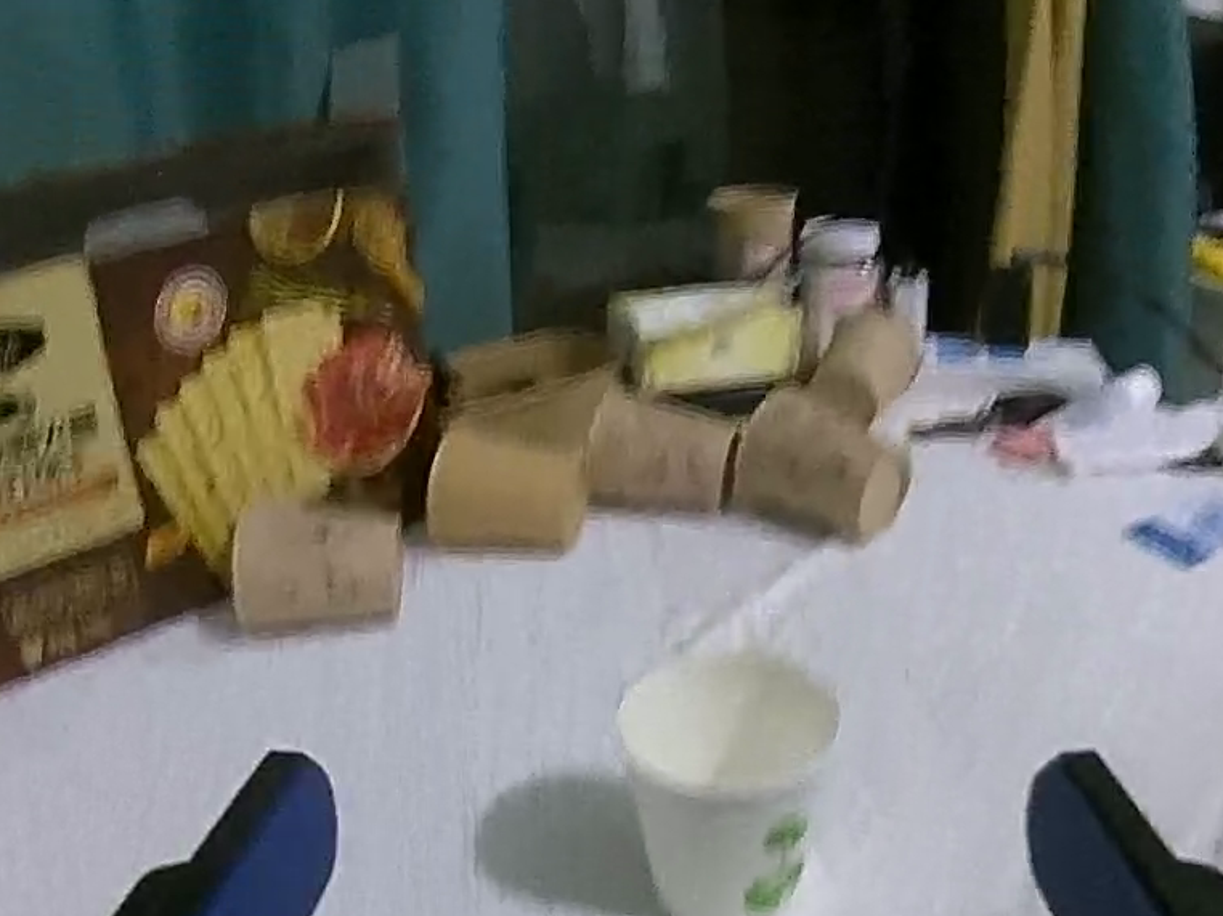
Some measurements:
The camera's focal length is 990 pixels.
Question: To bring the cracker box at 105,360 to the middle of the view, should the image content be dragged left or right?
Answer: right

Question: Held at the same distance in front of a wrist camera, which would block less of the view, the cracker box at 105,360 or the white paper cup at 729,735?
Answer: the white paper cup

Question: If a camera held a short fixed distance away must tile images to capture a whole object, which of the cracker box at 105,360 or the white paper cup would need more tiles?
Answer: the cracker box

